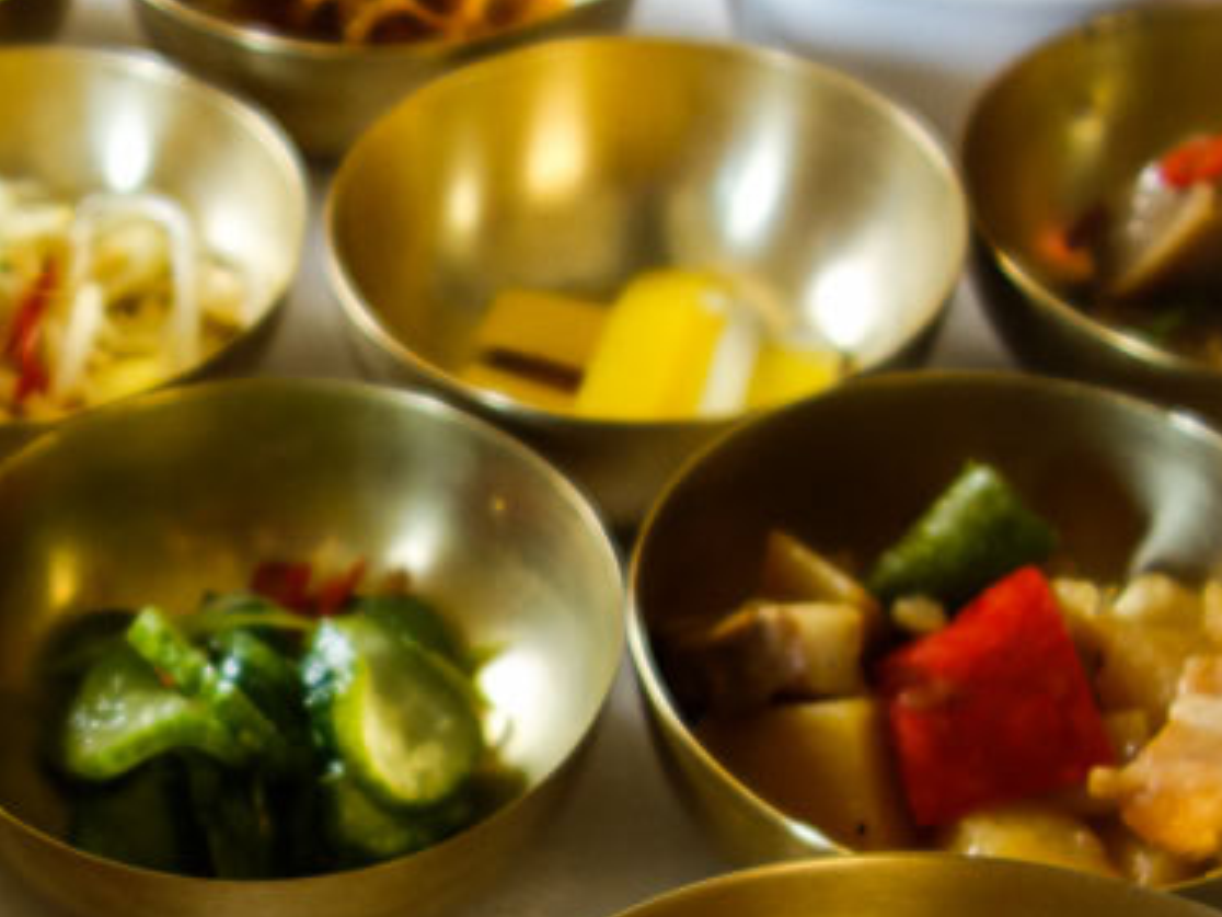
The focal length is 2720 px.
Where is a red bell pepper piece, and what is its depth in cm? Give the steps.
Pixel: (993, 705)
Endpoints: (921, 823), (1056, 596)
Span in the image = √((1056 − 921)² + (823 − 596)²) = 264 px
True span ≈ 3.1 cm
Depth = focal length × true span / span in the image = 2720 × 3.1 / 264 = 31.9 cm
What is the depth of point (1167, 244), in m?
0.365
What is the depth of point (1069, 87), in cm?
40.7
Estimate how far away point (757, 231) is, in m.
0.409
